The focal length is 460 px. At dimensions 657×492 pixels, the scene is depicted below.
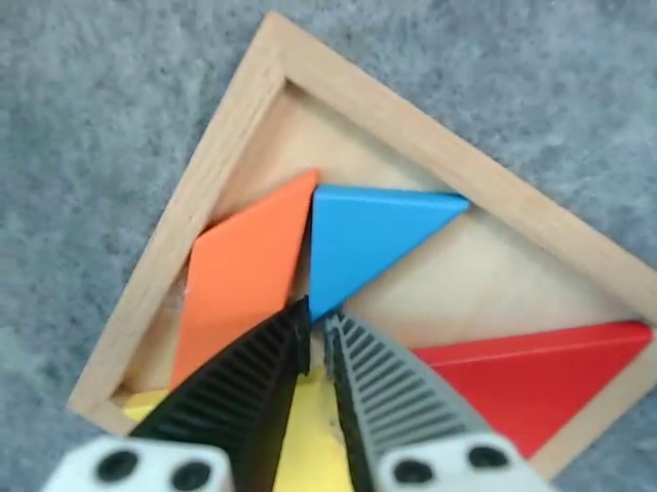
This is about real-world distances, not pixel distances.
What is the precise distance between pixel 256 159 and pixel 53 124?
0.052 m

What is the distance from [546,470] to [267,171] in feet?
0.354

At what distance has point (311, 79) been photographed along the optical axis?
0.102m

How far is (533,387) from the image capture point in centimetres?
11.5

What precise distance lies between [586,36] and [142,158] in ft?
0.342

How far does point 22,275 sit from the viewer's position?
13.1 centimetres

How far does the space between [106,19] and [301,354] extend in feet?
0.301

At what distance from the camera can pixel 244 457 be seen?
0.255 ft

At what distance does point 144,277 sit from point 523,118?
0.327 ft

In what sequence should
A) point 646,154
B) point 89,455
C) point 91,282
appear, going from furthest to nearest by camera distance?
point 91,282
point 646,154
point 89,455

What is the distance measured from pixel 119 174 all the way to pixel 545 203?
10.3cm

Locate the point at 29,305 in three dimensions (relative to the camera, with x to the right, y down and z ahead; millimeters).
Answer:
(-86, 17, 134)

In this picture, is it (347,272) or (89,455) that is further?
(347,272)

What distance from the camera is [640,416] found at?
121mm

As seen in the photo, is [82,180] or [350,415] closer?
[350,415]

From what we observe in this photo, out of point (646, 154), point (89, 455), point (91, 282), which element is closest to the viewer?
point (89, 455)

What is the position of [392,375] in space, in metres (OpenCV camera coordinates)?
(0.013, 0.026, 0.092)

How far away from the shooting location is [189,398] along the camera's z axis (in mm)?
89

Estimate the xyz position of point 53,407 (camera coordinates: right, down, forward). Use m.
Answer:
(-0.084, 0.050, 0.144)

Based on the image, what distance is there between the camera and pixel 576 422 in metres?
0.118

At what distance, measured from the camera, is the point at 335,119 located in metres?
0.106

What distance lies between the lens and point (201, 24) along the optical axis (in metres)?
0.105

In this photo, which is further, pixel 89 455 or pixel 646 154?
pixel 646 154
